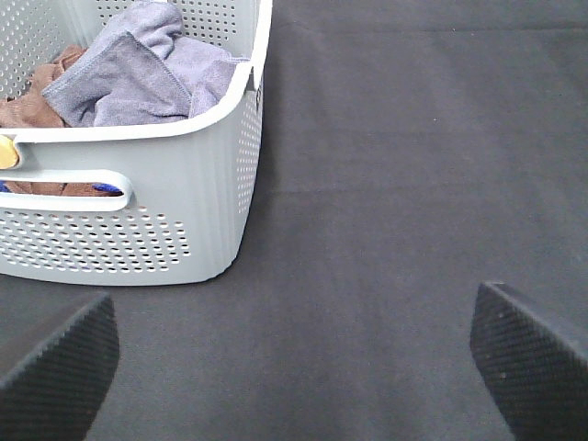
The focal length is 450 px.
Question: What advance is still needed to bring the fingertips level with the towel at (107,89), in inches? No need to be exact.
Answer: 14 inches.

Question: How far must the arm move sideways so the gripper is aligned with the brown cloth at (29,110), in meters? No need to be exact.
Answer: 0.25 meters to the left.

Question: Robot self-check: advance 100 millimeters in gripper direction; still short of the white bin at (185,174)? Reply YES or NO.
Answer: YES.

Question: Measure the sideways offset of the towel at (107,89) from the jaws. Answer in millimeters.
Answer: 176 millimeters to the left.

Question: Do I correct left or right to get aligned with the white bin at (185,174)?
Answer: Left.

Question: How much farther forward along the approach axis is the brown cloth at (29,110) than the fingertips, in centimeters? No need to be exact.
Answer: 35 centimeters.

